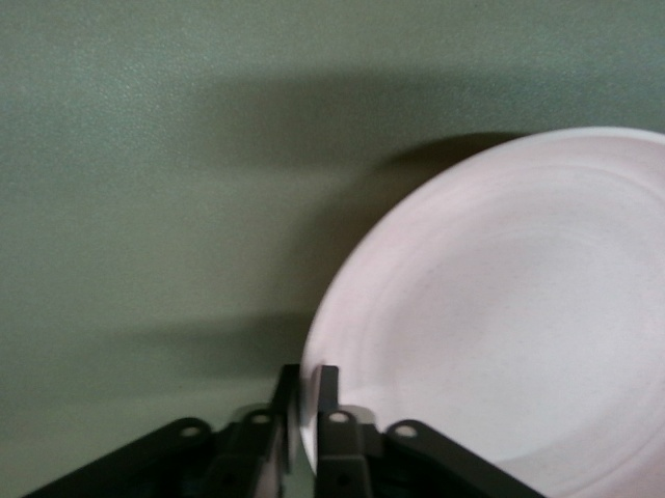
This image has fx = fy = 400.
Identify the one closer to the camera: the spot at 197,120 or the spot at 341,477.
The spot at 341,477.
What's the spatial distance between the pink plate near 499,311 and the spot at 42,381?
About 0.196 m.
Which has the lower depth value, the spot at 627,322 or the spot at 406,223?
The spot at 406,223.
Is the camera more than 0.28 m away from the pink plate near 499,311? True or false?
False.
Checking: how far is the spot at 42,381 from my camera right now?
About 0.168 m.
Say the depth of the spot at 484,280.
About 0.167 m.
Please estimate how far the spot at 341,477 lies from the spot at 197,120.
About 0.121 m.
